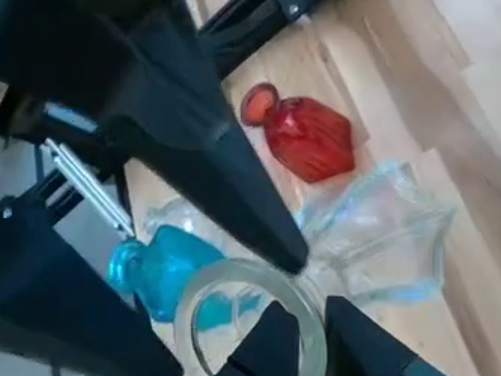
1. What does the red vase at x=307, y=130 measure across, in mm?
Something like 59 mm.
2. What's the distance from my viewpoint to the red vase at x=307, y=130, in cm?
It's 40.5 cm away.
